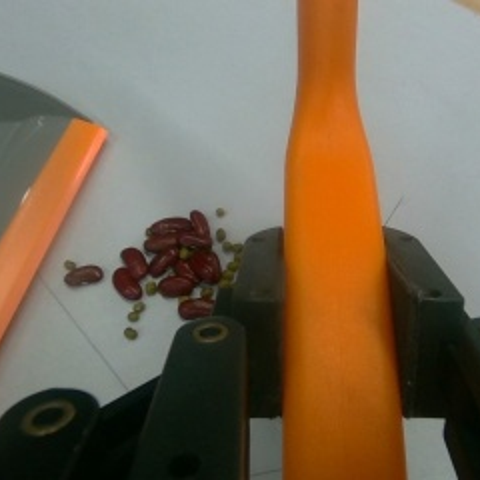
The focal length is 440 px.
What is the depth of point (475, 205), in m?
0.206
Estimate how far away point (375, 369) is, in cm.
7.9
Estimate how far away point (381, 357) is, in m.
0.081
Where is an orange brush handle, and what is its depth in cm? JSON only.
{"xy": [345, 445], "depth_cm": 7.3}
